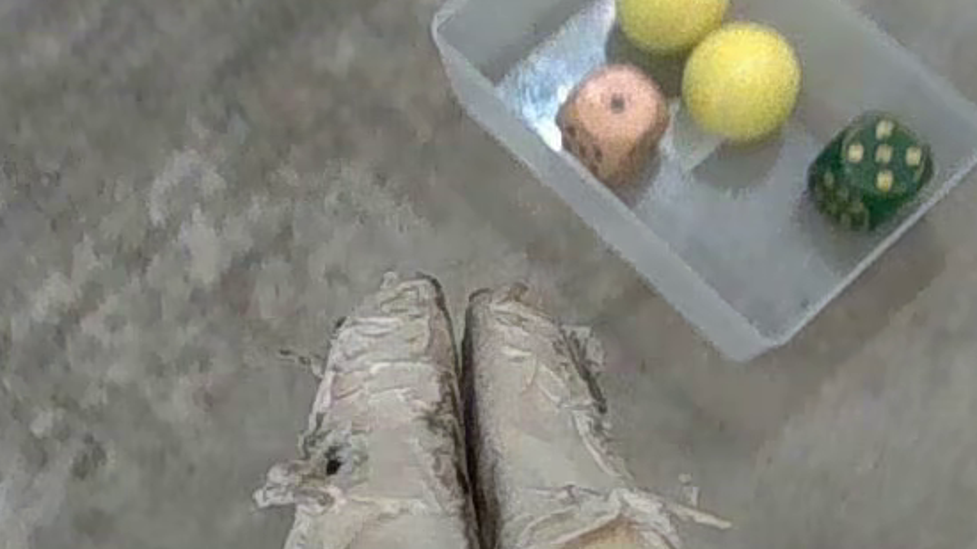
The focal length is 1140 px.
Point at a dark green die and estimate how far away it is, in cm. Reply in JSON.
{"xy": [867, 169], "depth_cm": 63.5}
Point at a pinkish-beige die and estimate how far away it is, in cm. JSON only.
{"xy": [611, 123], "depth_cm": 65.7}
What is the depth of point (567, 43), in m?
0.730
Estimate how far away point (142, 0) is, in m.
0.767
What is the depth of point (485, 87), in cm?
65.7
